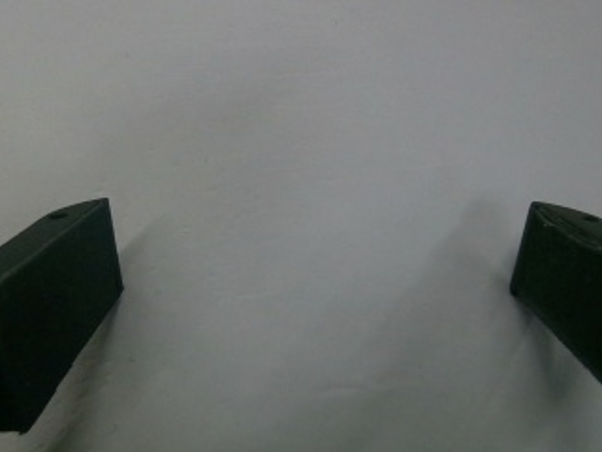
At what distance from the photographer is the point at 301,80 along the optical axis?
12.4 cm

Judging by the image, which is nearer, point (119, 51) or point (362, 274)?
point (362, 274)

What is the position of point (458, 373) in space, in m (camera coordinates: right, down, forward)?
(0.035, 0.033, 0.091)

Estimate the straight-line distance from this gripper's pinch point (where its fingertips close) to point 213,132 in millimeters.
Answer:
42

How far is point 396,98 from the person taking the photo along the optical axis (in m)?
0.123

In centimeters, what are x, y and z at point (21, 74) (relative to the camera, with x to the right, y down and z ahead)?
(-8.4, -4.5, 11.9)

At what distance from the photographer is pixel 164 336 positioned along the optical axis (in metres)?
0.091

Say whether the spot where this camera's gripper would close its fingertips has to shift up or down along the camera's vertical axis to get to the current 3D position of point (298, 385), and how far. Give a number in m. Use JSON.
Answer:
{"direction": "down", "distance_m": 0.032}

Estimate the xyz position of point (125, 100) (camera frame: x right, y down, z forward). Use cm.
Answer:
(-5.1, -3.6, 11.7)

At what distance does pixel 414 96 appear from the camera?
124 mm

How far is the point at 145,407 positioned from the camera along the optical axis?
0.278 feet

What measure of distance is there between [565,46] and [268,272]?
123 mm

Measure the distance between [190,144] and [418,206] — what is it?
64 mm

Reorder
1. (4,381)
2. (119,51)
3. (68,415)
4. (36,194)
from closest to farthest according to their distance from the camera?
(4,381)
(68,415)
(36,194)
(119,51)

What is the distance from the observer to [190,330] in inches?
3.62

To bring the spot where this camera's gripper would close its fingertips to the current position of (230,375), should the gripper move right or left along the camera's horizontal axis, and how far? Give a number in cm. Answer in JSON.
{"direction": "left", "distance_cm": 2.2}

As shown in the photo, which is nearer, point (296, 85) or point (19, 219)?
point (19, 219)

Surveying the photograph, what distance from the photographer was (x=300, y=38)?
0.430ft

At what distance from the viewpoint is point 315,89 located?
12.3 cm

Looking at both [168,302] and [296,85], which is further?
[296,85]

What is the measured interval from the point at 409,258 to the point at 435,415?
35 millimetres

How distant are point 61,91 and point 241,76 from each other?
53mm

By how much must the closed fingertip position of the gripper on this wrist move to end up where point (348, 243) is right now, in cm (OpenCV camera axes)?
(0.5, 0.2, -0.9)

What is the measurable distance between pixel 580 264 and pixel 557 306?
10 millimetres

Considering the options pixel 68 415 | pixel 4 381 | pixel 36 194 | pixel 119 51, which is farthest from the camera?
pixel 119 51

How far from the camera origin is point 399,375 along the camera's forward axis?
0.090 m
